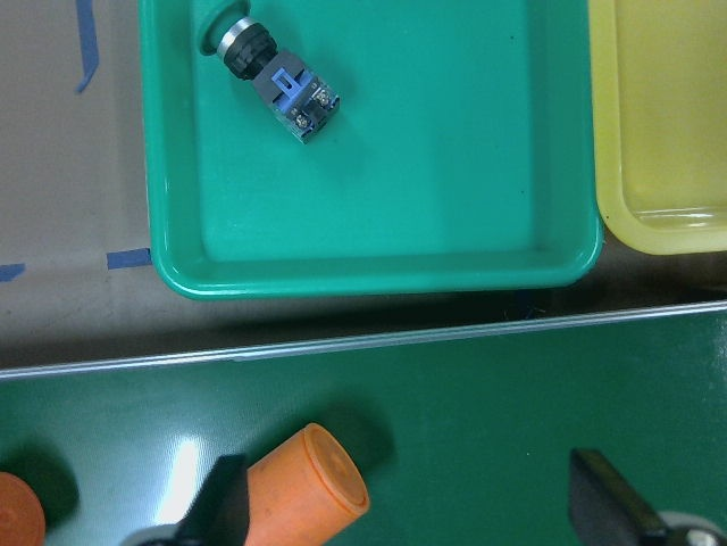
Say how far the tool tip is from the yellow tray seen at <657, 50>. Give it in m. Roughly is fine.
0.29
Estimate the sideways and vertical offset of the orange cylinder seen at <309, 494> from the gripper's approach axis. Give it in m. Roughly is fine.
0.04 left; 0.04 down
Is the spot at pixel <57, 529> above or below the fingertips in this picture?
below
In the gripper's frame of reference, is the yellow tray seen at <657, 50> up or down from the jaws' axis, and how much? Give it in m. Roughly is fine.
0.17 up
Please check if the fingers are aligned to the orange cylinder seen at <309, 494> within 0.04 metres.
no
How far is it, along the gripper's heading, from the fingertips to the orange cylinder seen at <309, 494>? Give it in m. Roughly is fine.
0.06
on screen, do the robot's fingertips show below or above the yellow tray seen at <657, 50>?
below
